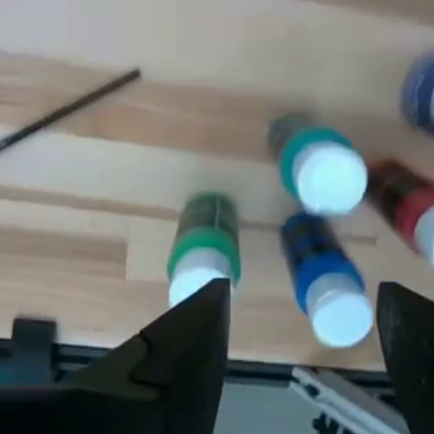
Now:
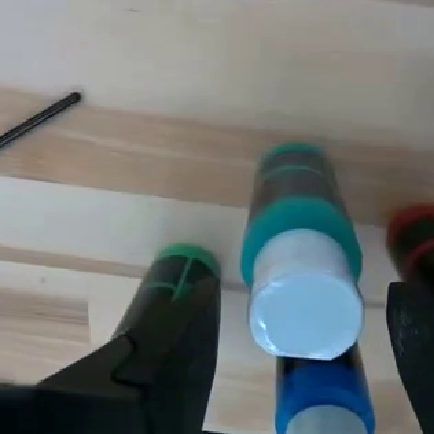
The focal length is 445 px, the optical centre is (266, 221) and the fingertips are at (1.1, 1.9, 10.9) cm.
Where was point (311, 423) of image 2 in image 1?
[323, 283]
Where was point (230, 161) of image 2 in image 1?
[249, 125]
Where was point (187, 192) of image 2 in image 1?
[216, 149]
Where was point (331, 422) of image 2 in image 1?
[337, 281]
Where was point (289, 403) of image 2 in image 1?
[304, 277]
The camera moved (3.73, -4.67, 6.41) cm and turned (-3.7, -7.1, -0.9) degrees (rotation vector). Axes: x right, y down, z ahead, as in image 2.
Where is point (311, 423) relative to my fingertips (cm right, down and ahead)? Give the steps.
Same point in image 1: (323, 283)
Lens distortion: small
Without the rotation = (323, 283) rotated by (3.7, 7.1, 0.9) degrees = (379, 256)
Parallax in y = 256 - 423 = -167 px
Pixels from centre = 256 - 221 = 35 px
Depth = (focal length * move down - pixels from centre * move ahead) / parallax = (445 * (-4.67) - 35 * 6.41) / (-167) = (-2078.15 - 224.35) / (-167) = -2302.5 / (-167) = 13.8 cm
Right of the camera = (x - centre x) * depth / focal length = (311 - 266) * 13.8 / 445 = 1.4 cm
Down from the camera = (y - centre y) * depth / focal length = (423 - 221) * 13.8 / 445 = 6.3 cm
Offset = (right, down, depth) - fingertips = (1.4, 6.3, 13.8) - (1.1, 1.9, 10.9) = (0.3, 4.4, 2.9) cm
Would closing now pinch that exact spot? no
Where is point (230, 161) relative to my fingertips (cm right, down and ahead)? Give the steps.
Same point in image 1: (249, 125)
Lens distortion: small
Without the rotation = (249, 125) rotated by (3.7, 7.1, 0.9) degrees = (306, 94)
Parallax in x = 306 - 230 = 76 px
Pixels from centre = 306 - 266 = 40 px
Depth = (focal length * move right - pixels from centre * move ahead) / parallax = (445 * 3.73 - 40 * 6.41) / 76 = (1659.85 - 256.4) / 76 = 1403.45 / 76 = 18.5 cm
Right of the camera = (x - centre x) * depth / focal length = (230 - 266) * 18.5 / 445 = -1.5 cm
Down from the camera = (y - centre y) * depth / focal length = (161 - 221) * 18.5 / 445 = -2.5 cm
Offset = (right, down, depth) - fingertips = (-1.5, -2.5, 18.5) - (1.1, 1.9, 10.9) = (-2.6, -4.4, 7.6) cm
Would closing now pinch that exact spot? no
